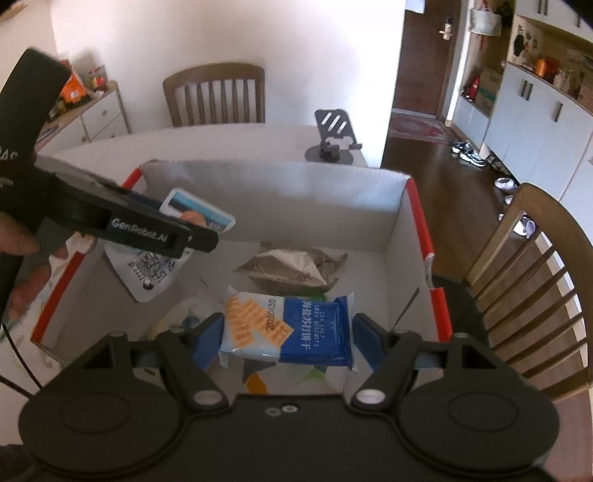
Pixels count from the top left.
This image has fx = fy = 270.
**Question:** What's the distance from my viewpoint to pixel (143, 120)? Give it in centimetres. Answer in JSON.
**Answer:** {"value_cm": 113.7}

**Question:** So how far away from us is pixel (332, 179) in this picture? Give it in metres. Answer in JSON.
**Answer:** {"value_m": 0.249}

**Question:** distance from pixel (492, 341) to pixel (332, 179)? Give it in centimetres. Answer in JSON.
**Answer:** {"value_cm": 62.4}

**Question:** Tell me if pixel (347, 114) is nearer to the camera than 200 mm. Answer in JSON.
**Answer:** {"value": false}

